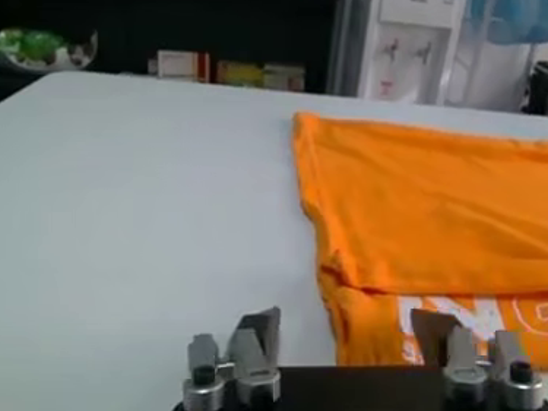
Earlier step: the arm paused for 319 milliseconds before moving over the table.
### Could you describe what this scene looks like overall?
A piece of orange fabric with white printing lies on a pale, smooth tabletop, with the two fingers of a gripper at the bottom of the view. Behind the table is a dark area with a few small boxes and a rounded container holding something green. At the upper right there is a white appliance with what look like two taps.

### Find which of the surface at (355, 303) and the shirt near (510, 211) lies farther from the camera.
The shirt near (510, 211).

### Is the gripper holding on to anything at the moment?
No, its two fingers are apart with nothing held between them.

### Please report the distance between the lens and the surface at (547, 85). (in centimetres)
170.6 cm.

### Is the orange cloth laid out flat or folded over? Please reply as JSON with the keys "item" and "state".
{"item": "orange cloth", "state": "folded over"}

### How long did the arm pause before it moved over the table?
It paused for 319 milliseconds.

